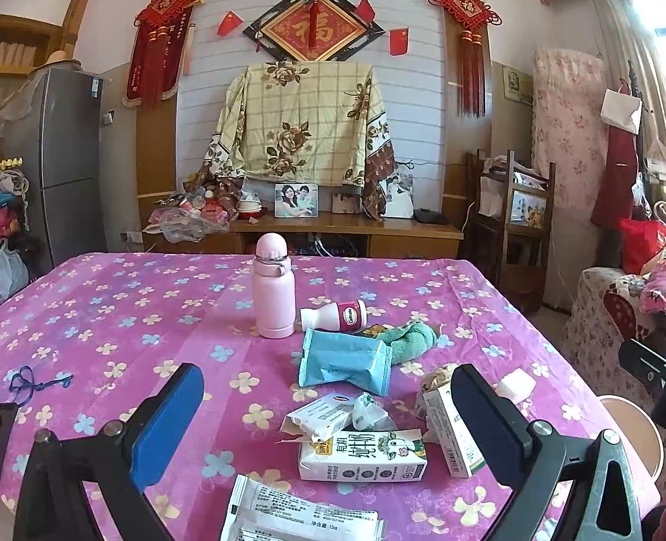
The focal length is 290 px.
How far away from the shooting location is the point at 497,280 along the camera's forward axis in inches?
55.81

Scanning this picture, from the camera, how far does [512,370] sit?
0.39 metres

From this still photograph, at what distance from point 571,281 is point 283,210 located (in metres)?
1.85

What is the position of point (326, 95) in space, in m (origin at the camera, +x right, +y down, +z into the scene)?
(-0.030, -1.009, 1.459)

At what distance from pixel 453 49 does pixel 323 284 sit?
6.284ft

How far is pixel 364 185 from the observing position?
1.53m

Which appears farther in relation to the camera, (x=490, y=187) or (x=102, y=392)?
(x=490, y=187)

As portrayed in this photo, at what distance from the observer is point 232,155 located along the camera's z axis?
1.54 metres

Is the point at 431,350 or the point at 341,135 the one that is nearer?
the point at 431,350

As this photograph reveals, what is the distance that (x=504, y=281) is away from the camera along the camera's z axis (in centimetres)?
139.7

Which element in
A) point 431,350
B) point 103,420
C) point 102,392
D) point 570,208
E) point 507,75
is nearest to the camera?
point 103,420

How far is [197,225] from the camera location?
1421mm

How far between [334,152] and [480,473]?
1641 mm

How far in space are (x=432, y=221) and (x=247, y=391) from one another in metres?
1.62

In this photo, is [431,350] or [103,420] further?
[431,350]

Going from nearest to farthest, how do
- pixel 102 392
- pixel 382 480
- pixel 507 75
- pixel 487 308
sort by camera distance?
pixel 382 480, pixel 102 392, pixel 487 308, pixel 507 75

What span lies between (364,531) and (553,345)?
150.0 centimetres

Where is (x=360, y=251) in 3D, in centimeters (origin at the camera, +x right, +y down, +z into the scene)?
(15.9, -10.7, 166.7)

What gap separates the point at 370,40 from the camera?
4.677 feet

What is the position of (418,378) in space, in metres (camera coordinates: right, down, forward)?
(0.123, 0.154, 0.387)

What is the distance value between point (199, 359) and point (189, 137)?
1.73 meters

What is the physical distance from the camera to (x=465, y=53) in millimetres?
1420

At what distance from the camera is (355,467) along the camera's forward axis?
219 millimetres
